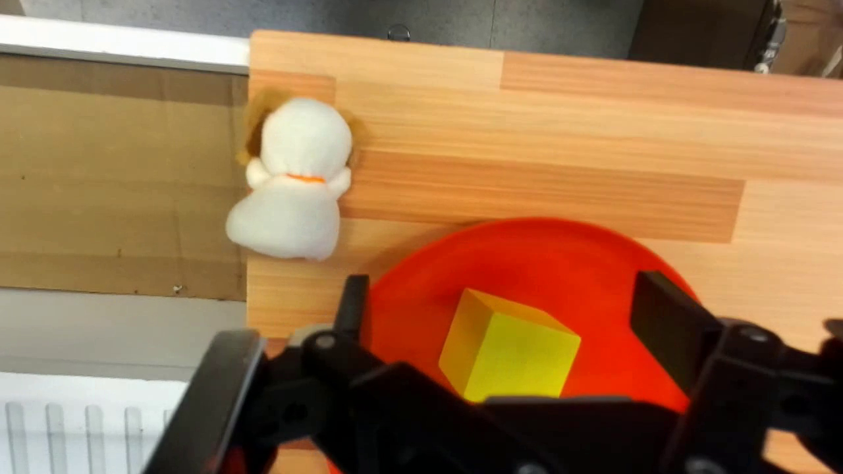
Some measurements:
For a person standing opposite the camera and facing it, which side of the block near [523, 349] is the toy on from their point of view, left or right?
right
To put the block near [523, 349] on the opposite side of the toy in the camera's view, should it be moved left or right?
left
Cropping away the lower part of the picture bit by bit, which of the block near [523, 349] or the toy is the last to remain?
the toy
